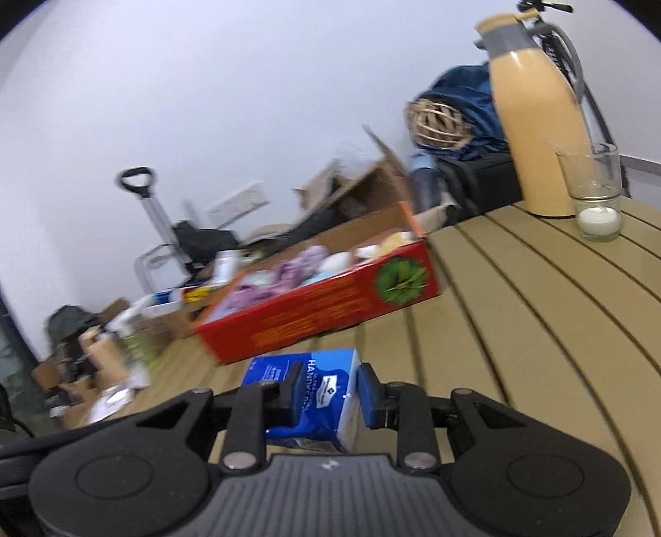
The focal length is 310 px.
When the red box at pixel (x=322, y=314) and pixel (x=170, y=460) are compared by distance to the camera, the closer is pixel (x=170, y=460).
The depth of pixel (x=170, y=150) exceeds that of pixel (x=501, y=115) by 68 centimetres.
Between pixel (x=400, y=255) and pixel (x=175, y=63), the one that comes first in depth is pixel (x=400, y=255).
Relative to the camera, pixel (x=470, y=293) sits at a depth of 30 centimetres.
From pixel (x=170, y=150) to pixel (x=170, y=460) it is 130 centimetres.
